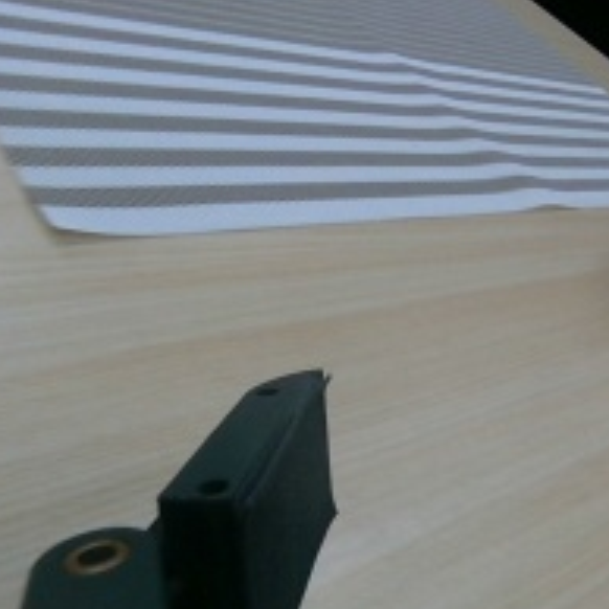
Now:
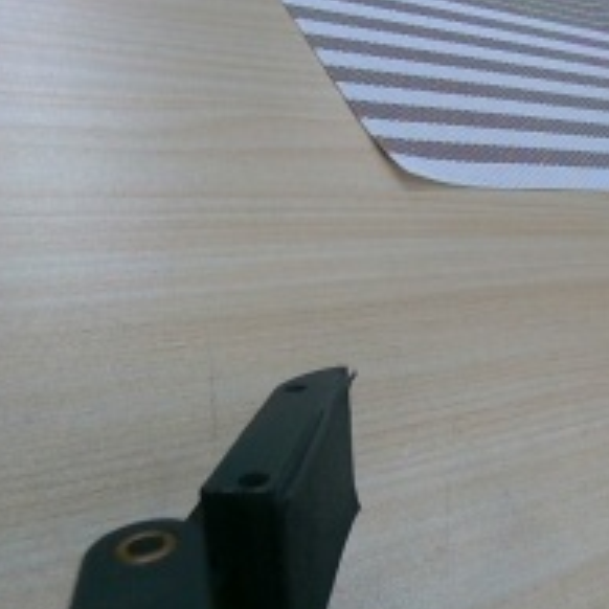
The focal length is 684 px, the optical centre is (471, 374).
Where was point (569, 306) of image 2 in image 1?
[243, 357]
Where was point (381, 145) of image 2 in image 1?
[34, 198]
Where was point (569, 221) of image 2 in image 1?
[266, 262]
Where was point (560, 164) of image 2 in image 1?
[267, 200]
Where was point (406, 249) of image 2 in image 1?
[45, 315]
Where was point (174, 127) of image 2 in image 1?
out of view
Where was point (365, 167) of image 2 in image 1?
[11, 225]
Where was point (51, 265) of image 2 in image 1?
out of view
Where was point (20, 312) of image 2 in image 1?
out of view
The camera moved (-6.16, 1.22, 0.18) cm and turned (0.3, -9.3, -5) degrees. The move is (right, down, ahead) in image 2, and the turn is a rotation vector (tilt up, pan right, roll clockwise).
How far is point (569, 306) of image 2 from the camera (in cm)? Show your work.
Match in image 1: (243, 357)
Lens distortion: small
Corrected for the turn = (243, 357) rotated by (-0.3, 9.3, 5) degrees = (363, 347)
Disparity in x = 363 − 569 = -206 px
Pixels from centre = 363 − 471 = -108 px
Depth = (focal length × move right − pixels from centre × move ahead) ÷ disparity = (684 × (-6.16) − (-108) × 0.18) ÷ (-206) = (-4213.44 − (-19.44)) ÷ (-206) = -4194 ÷ (-206) = 20.4 cm
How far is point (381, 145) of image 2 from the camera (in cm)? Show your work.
Match in image 1: (34, 198)
Lens distortion: small
Corrected for the turn = (34, 198) rotated by (-0.3, 9.3, 5) degrees = (192, 186)
Disparity in x = 192 − 381 = -189 px
Pixels from centre = 192 − 471 = -279 px
Depth = (focal length × move right − pixels from centre × move ahead) ÷ disparity = (684 × (-6.16) − (-279) × 0.18) ÷ (-189) = (-4213.44 − (-50.22)) ÷ (-189) = -4163.22 ÷ (-189) = 22.0 cm
